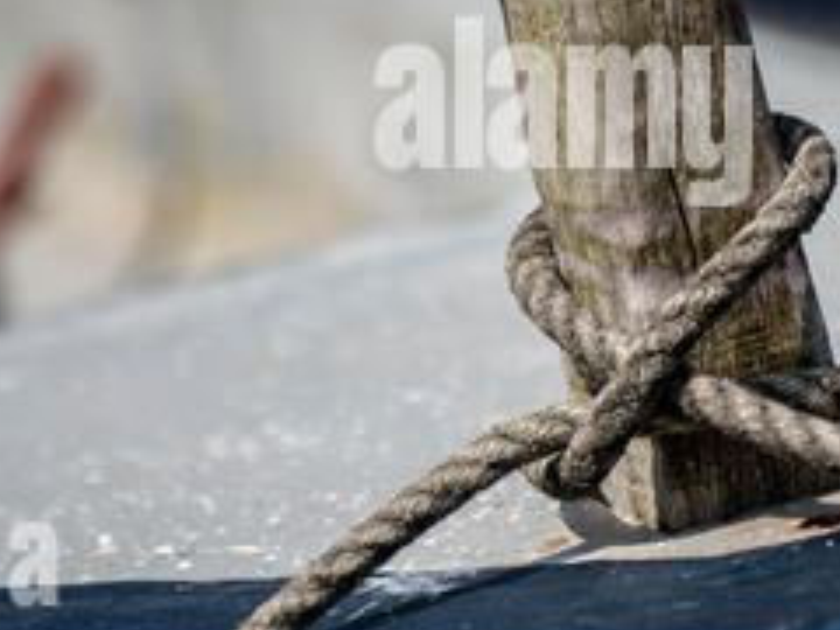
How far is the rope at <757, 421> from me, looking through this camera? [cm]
The camera is 76.2 cm from the rope at <757, 421>.

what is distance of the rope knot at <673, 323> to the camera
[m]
Maybe 0.761 m.

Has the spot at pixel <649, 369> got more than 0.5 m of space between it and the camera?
yes

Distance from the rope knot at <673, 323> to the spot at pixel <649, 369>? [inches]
Just about 0.5 in.

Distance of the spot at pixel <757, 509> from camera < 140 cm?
yes

